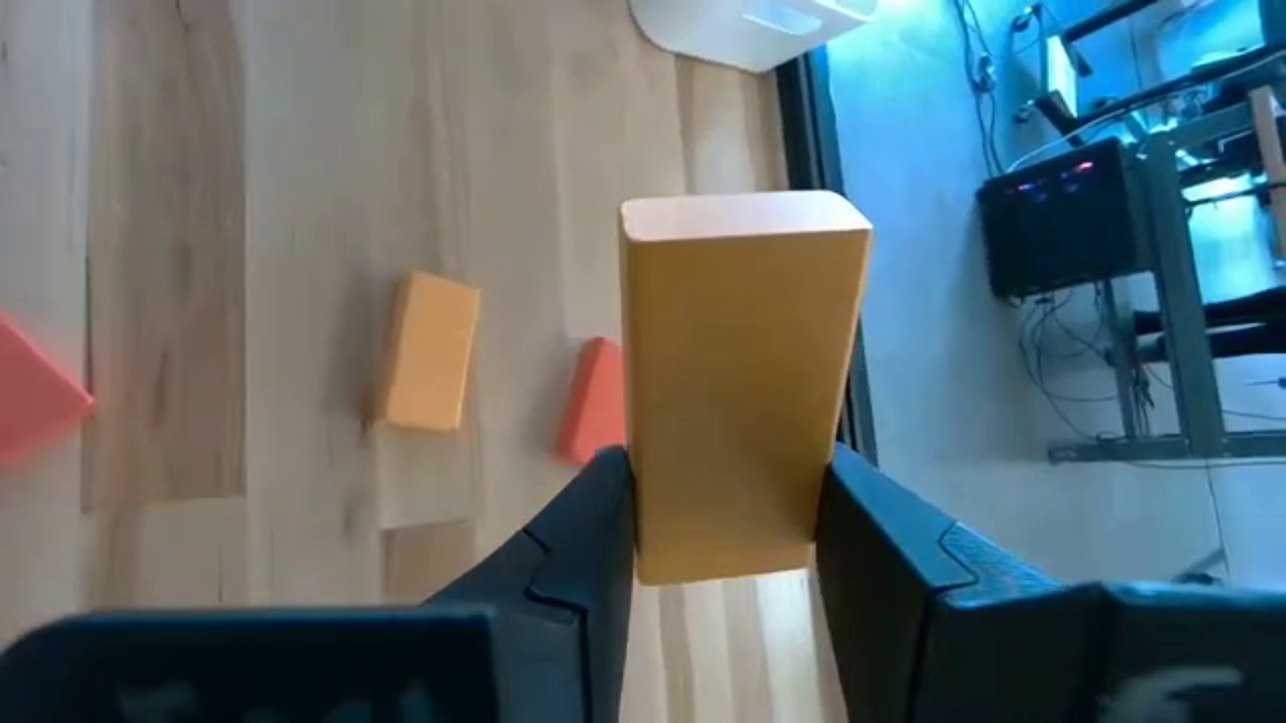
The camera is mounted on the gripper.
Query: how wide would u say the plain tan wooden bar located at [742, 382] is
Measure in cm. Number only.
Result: 2.9
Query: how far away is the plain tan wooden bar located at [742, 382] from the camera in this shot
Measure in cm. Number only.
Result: 8.6
